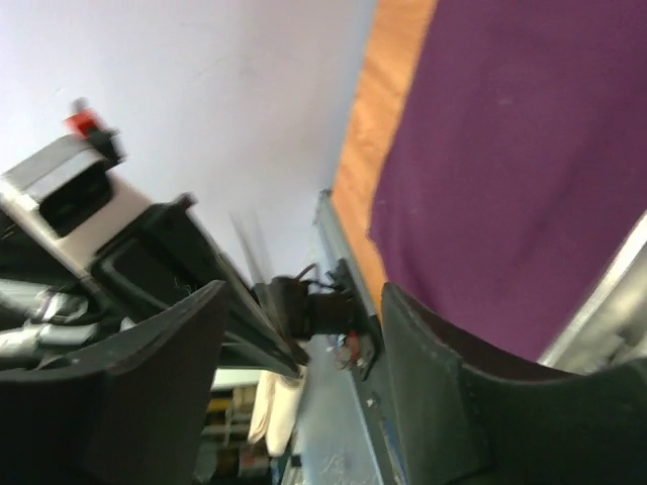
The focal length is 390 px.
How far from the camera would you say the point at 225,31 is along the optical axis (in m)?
0.616

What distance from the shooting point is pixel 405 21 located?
0.471m

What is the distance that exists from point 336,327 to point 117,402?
501 millimetres

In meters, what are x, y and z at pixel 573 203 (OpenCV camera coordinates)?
(0.152, -0.022, 0.233)

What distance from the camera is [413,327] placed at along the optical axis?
0.335 feet

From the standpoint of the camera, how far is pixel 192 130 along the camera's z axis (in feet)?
2.298

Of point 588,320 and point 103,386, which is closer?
point 103,386

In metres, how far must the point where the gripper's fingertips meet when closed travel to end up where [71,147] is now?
0.143

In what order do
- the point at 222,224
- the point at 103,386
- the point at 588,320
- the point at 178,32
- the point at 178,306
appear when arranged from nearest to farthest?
the point at 103,386
the point at 178,306
the point at 588,320
the point at 178,32
the point at 222,224

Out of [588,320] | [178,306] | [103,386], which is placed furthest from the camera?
[588,320]

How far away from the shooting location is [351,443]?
576mm

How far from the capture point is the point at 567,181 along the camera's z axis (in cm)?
23.9

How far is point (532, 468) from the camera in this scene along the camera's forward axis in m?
0.053

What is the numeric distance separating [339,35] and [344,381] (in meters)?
0.559

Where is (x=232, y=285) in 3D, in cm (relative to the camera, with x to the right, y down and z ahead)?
(-5.2, 2.7, 23.2)

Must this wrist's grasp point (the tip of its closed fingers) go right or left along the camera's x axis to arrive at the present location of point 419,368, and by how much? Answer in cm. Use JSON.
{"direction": "right", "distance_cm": 3.1}

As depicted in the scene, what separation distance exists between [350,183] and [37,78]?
518mm

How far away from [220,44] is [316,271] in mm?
456

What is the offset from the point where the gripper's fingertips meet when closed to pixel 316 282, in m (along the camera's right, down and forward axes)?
(0.001, 0.047, 0.465)

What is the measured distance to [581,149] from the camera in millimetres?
229

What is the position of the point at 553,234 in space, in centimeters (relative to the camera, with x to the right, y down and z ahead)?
(14.7, -0.3, 24.7)

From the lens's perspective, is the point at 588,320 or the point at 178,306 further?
the point at 588,320

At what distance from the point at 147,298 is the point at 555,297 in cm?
24.4

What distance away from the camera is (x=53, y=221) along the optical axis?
0.197m

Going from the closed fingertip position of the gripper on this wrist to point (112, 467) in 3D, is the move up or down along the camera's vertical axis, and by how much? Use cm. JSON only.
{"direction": "down", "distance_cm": 2.2}

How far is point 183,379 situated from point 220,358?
0.151 metres

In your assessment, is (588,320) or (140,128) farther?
(140,128)
